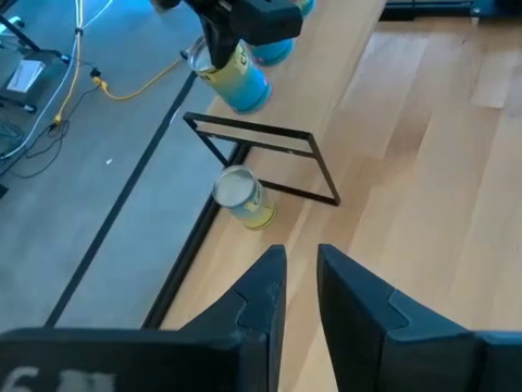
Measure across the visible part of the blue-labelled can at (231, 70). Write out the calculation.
True span ≈ 5.9 cm
Endpoints: (214, 88), (247, 55)
Apparent span = √((247 - 214)² + (88 - 55)²) = 47 px
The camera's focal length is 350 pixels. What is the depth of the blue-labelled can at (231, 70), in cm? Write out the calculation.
Depth = focal length · true span / apparent span = 350 · 5.9 / 47 = 43.9 cm
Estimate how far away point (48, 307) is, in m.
1.766
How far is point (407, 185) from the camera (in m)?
0.526
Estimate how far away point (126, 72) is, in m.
2.498
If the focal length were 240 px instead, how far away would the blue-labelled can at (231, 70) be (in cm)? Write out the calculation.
Depth = focal length · true span / apparent span = 240 · 5.9 / 47 = 30.1 cm
